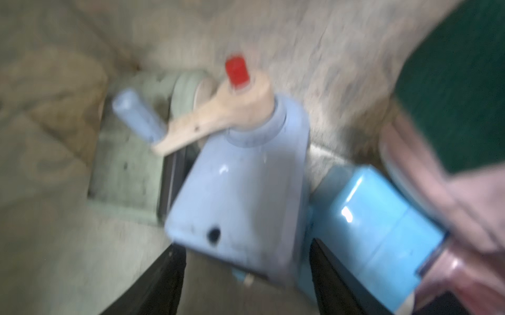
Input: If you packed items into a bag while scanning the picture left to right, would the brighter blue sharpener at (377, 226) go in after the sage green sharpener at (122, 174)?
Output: Yes
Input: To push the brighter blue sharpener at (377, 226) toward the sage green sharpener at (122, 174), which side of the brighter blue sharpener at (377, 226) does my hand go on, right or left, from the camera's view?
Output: Right
